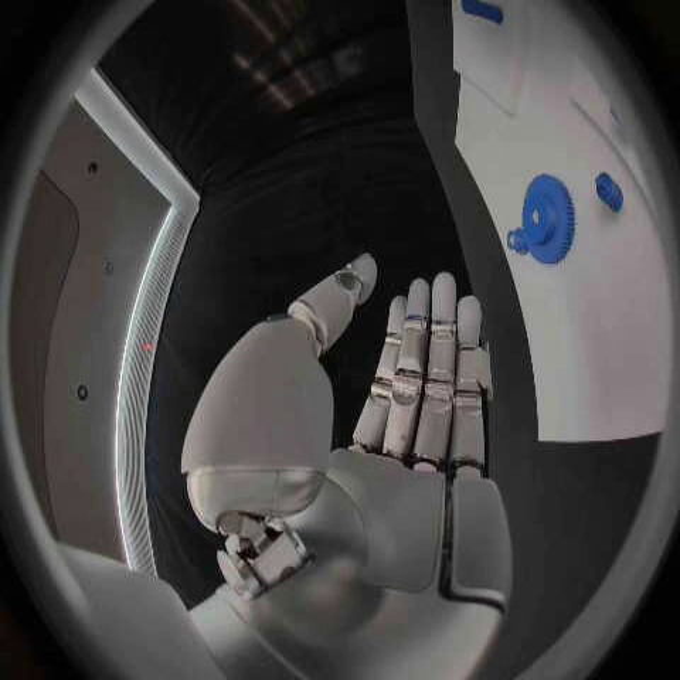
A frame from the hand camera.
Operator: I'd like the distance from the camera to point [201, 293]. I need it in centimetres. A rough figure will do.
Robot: around 92 centimetres
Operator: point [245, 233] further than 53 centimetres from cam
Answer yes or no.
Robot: yes
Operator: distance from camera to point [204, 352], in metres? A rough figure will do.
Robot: around 0.82 metres
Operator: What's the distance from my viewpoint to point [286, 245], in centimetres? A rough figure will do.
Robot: around 80 centimetres
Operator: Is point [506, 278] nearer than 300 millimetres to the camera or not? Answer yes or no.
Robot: yes
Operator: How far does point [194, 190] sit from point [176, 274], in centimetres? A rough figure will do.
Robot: around 61 centimetres
